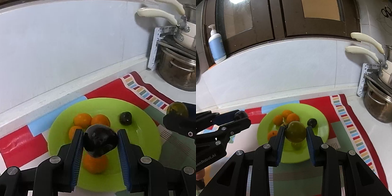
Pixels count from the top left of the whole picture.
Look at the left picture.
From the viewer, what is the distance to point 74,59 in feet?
1.02

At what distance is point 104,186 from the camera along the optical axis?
0.19m

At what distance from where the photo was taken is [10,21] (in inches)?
7.00

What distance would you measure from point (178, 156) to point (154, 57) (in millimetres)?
344

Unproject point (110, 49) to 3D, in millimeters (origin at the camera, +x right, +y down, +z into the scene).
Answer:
(31, -127, 367)

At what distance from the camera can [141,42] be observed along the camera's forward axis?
1.433 ft

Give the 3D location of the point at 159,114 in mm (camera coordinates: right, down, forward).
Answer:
(152, 42, 336)

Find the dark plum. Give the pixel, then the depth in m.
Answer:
[101,140], 0.107 m

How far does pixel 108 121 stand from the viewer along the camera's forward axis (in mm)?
279

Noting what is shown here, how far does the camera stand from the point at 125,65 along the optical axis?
43.2cm

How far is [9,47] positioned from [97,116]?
0.675ft

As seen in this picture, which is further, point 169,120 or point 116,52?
point 116,52

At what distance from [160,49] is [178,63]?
109mm

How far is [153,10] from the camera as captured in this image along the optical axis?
1.040ft

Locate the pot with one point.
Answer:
(181, 73)

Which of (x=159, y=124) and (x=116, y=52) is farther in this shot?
(x=116, y=52)

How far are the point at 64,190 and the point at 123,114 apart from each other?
24.3cm

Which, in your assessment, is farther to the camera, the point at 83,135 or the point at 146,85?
the point at 146,85

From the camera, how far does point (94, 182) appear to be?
19.9 cm
